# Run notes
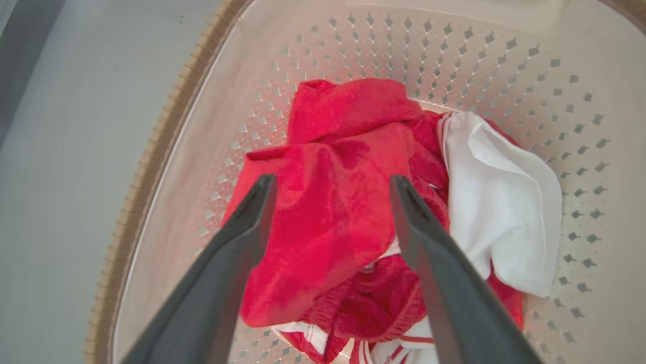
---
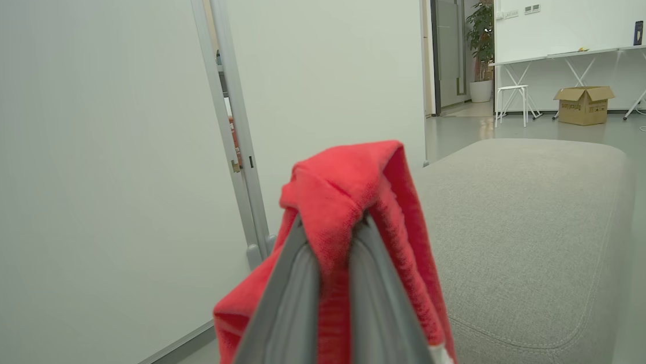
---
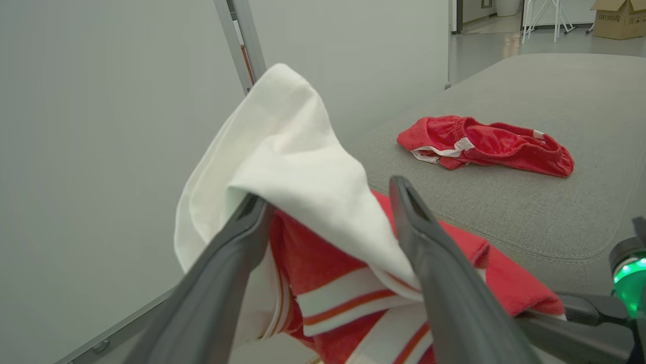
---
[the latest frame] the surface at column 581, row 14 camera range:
269 cm.
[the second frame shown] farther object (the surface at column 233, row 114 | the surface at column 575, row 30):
The surface at column 575, row 30.
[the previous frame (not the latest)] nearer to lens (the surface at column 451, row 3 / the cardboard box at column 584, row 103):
The cardboard box at column 584, row 103.
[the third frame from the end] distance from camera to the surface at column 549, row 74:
16 cm.
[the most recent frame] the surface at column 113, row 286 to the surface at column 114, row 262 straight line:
7 cm.
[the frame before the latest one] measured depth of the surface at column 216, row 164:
76 cm.
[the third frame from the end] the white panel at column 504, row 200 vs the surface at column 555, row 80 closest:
The surface at column 555, row 80.
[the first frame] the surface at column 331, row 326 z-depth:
22 cm.
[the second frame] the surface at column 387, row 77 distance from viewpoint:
115 cm.
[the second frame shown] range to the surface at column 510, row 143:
106 cm.
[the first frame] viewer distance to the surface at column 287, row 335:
24 cm.
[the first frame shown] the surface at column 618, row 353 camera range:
12 cm.
